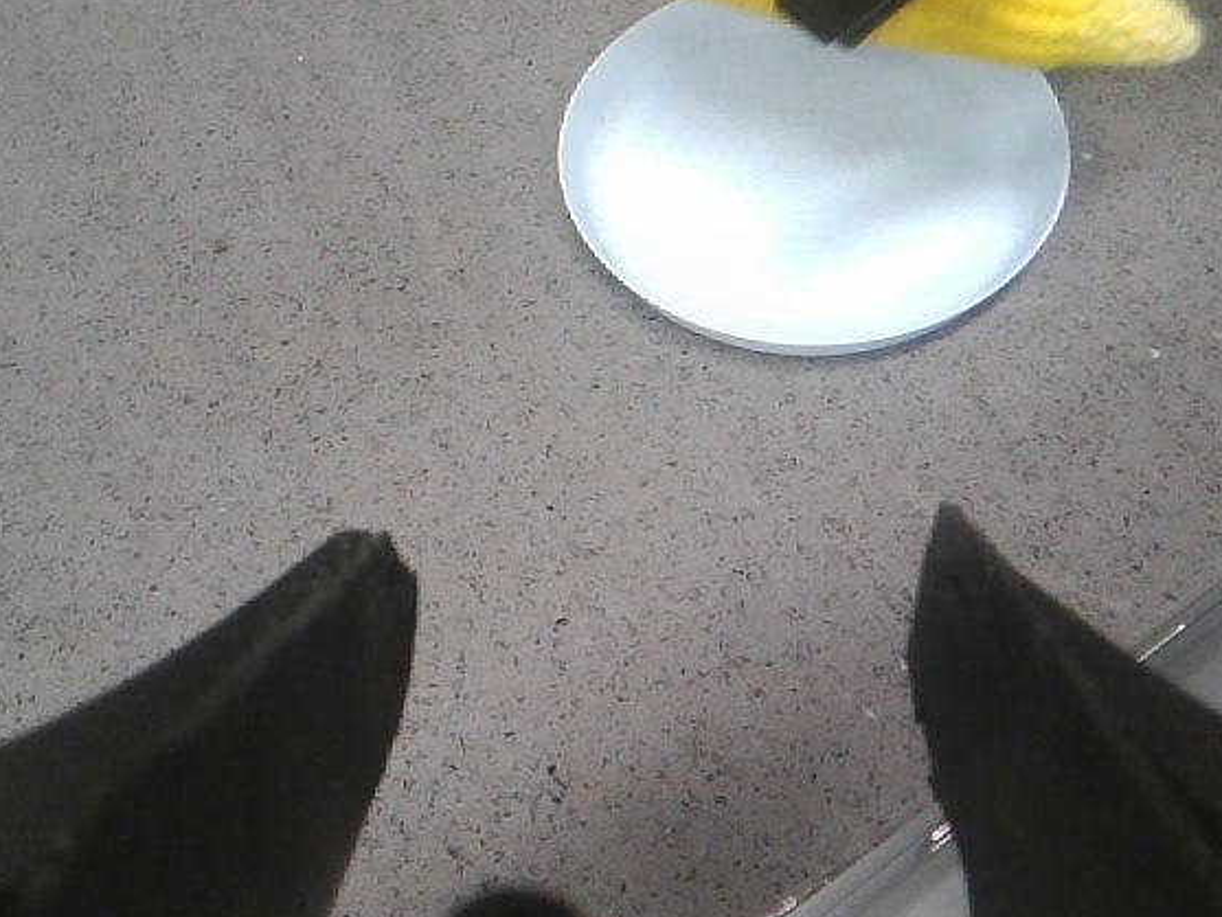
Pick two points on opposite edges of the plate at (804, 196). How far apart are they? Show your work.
Real size ≈ 17.5 cm
Opposite edges: (559, 139), (1042, 241)
Size in the image = sqrt((1042 - 559)^2 + (241 - 139)^2) = 494 px
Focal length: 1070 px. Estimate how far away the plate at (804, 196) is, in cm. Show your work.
Depth = focal length * real size / size in the image = 1070 * 17.5 / 494 = 37.9 cm
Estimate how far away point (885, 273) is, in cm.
37.5
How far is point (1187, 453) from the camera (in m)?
0.336
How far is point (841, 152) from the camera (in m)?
0.407
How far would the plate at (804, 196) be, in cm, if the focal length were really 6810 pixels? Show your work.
Depth = focal length * real size / size in the image = 6810 * 17.5 / 494 = 241.2 cm
